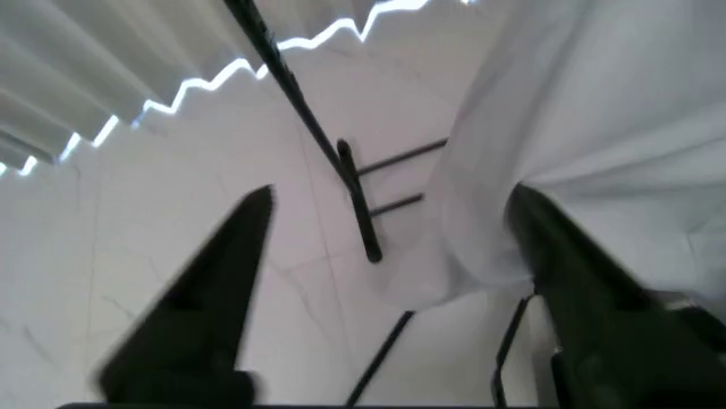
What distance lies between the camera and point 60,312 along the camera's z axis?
118.4 centimetres

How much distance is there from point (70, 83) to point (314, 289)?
1100 millimetres

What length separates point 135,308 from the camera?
1.12m

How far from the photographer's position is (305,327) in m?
0.99

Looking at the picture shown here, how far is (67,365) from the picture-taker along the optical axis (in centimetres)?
110.5

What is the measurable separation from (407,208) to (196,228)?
0.69 meters

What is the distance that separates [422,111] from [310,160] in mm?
394

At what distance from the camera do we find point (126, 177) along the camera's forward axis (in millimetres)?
1347

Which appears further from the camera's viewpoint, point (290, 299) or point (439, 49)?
point (439, 49)

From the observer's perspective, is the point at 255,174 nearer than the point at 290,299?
No

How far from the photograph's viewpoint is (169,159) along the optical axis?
4.383 feet

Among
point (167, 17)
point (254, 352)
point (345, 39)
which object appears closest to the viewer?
point (254, 352)

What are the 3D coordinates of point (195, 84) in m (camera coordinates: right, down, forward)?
(-0.647, -0.476, 1.434)

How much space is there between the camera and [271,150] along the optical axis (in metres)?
1.25

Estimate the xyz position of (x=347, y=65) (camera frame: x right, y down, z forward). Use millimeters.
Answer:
(-45, -503, 1314)

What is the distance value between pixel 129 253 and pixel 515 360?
119.6 centimetres

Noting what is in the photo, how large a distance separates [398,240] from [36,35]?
4.071 ft

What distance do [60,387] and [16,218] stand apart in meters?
0.71

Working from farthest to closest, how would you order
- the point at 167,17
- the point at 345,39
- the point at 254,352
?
the point at 345,39
the point at 167,17
the point at 254,352

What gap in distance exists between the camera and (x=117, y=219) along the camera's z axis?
1280 millimetres

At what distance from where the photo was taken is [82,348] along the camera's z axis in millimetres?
1117

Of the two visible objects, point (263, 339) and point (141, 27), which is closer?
point (263, 339)

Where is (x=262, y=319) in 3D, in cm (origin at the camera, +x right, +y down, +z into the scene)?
(-27.4, 32.1, 102.9)
